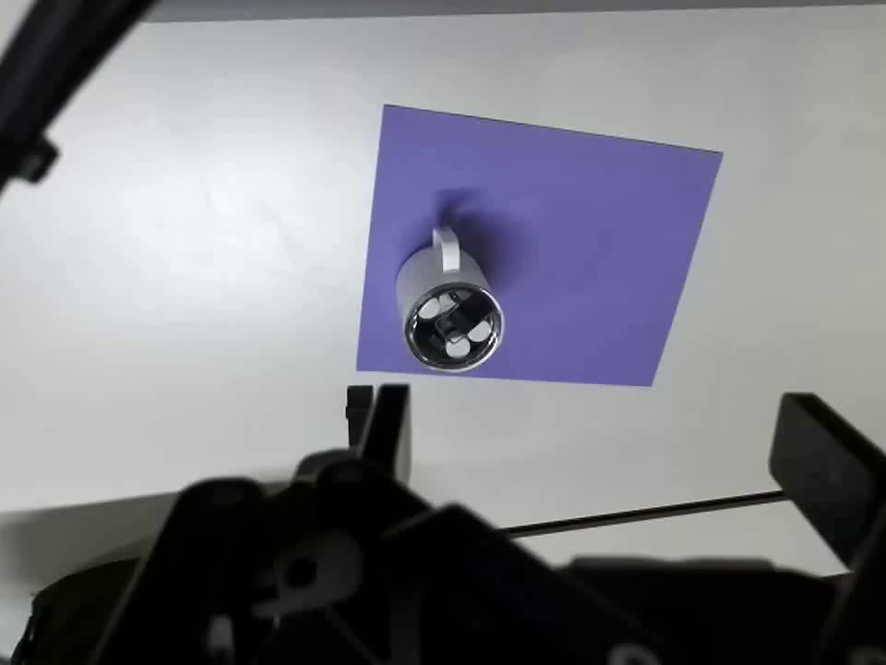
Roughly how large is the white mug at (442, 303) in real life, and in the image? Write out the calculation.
Physical size: about 11.6 cm
Edge pixels: (417, 252), (474, 366)
Size in pixels = sqrt((474 - 417)^2 + (366 - 252)^2) = 127 px
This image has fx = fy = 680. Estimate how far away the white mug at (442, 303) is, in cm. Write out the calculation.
Distance from the camera = focal length * physical size / size in pixels = 680 * 11.6 / 127 = 62.1 cm
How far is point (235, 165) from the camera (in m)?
0.572
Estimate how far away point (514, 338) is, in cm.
70.0
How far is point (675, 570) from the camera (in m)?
0.096
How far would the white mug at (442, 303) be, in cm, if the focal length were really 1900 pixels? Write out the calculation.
Distance from the camera = focal length * physical size / size in pixels = 1900 * 11.6 / 127 = 173.5 cm
